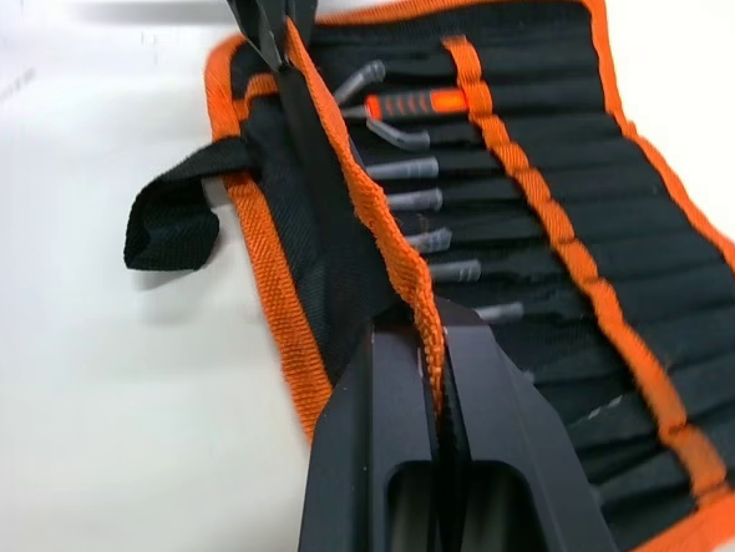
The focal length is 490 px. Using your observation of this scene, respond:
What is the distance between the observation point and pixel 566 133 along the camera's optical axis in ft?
0.595

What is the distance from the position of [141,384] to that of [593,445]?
0.355ft

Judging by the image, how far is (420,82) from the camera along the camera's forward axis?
0.177 metres

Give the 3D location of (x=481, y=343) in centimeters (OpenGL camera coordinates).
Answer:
(1.7, -1.0, -7.2)

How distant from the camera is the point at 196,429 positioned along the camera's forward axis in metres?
0.108

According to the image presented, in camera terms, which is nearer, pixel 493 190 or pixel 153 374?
pixel 153 374

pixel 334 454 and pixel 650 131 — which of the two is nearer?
pixel 334 454

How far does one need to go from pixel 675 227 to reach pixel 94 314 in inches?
7.06

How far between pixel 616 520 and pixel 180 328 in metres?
0.111

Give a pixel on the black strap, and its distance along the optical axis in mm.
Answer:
[170, 227], 125 mm

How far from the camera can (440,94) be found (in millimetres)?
174

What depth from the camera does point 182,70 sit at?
0.161 m

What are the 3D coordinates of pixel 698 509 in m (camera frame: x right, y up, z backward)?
(0.077, -0.054, -0.111)

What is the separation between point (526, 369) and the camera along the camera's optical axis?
12.7 centimetres

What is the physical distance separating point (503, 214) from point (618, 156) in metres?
0.058

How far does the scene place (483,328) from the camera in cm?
7.5

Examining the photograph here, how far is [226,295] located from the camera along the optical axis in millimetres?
127

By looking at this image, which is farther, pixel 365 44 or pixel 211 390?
pixel 365 44
